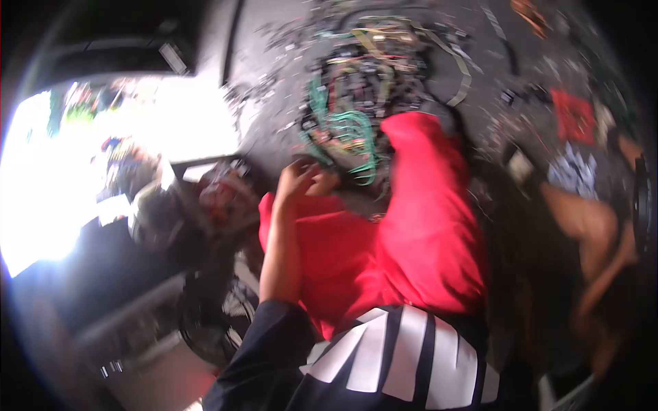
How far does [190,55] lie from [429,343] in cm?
303.1

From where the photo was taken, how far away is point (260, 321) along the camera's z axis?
287mm

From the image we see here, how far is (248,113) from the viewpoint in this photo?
1.546m

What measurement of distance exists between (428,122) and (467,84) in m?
0.487

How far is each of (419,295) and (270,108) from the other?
1.004 m

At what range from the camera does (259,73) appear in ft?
4.323

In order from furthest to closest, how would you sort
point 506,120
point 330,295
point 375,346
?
1. point 506,120
2. point 330,295
3. point 375,346

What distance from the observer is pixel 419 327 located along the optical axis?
0.221m

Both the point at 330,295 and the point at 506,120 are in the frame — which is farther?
the point at 506,120

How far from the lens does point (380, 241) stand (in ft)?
1.383

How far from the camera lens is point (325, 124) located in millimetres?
828

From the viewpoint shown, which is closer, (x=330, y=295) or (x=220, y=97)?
(x=330, y=295)

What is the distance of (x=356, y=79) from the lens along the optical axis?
0.722m

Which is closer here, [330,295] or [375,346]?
[375,346]

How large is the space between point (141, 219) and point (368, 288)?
81.0cm

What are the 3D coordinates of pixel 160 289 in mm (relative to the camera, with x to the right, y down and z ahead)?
(-883, 440, 796)

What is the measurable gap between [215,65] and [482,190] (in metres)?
2.220

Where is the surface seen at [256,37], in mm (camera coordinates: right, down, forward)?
(-552, -1330, 1198)

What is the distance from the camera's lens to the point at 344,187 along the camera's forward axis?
87.9 cm

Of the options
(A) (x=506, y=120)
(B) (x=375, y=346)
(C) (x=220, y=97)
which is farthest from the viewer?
(C) (x=220, y=97)

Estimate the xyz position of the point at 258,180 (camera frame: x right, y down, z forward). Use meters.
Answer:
(-0.368, -0.140, 1.098)

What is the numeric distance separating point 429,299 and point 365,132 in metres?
0.628

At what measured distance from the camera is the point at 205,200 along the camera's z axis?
758 mm
